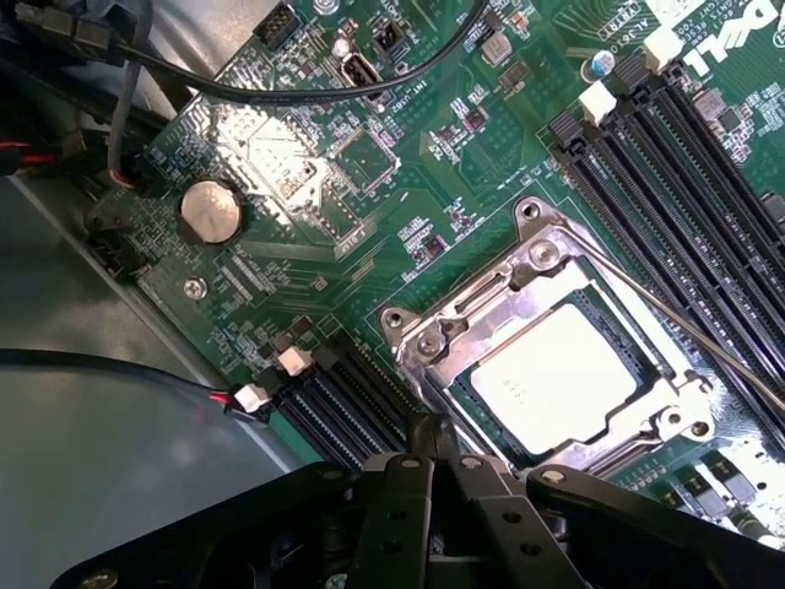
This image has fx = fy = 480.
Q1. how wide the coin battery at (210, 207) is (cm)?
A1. 2.1

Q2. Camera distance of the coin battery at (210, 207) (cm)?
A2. 15.6

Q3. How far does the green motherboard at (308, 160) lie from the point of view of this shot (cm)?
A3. 15.5

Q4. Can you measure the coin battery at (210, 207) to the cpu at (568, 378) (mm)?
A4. 128

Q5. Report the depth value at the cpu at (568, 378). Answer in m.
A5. 0.155

